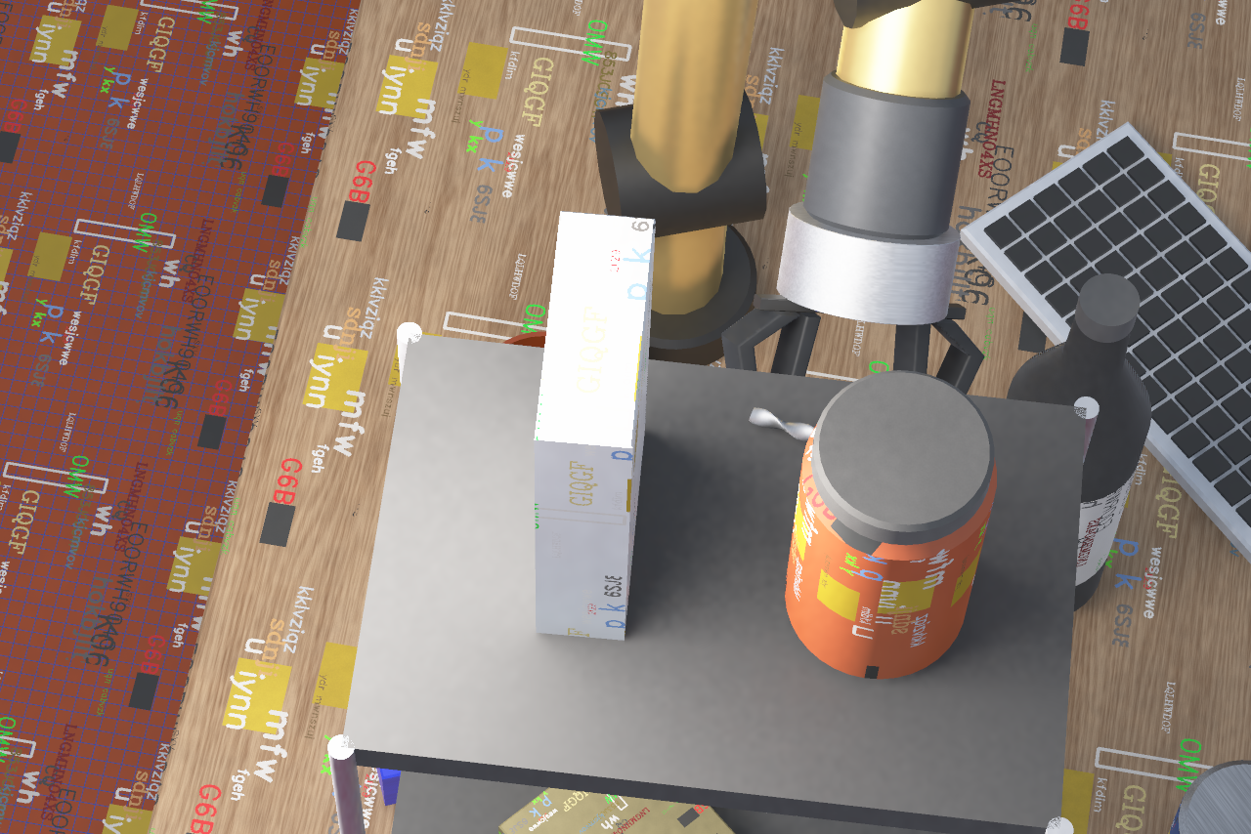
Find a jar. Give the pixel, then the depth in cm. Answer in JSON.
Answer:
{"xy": [889, 523], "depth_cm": 129.1}

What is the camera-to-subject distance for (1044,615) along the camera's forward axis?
1423mm

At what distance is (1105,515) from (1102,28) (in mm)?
416

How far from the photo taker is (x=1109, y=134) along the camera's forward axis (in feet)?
7.052

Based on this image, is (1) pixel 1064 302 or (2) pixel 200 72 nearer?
(1) pixel 1064 302

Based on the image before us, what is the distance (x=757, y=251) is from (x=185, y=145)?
41.38 inches

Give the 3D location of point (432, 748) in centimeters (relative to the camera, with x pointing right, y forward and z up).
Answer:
(-7.5, 139.2, -13.0)

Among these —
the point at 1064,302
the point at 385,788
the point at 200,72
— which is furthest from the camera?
the point at 200,72

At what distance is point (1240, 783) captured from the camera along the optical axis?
1.852 m

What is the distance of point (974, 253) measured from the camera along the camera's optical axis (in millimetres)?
2119

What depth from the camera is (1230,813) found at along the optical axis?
184.4cm

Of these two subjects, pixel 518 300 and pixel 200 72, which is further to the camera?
pixel 200 72

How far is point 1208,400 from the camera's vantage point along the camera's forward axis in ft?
6.764

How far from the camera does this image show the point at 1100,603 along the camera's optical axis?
201.9 cm

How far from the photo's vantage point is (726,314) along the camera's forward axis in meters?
2.061

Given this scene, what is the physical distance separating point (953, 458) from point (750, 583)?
0.152m

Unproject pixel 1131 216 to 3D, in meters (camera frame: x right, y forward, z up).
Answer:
(0.300, 2.118, 0.119)

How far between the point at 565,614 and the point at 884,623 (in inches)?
5.06
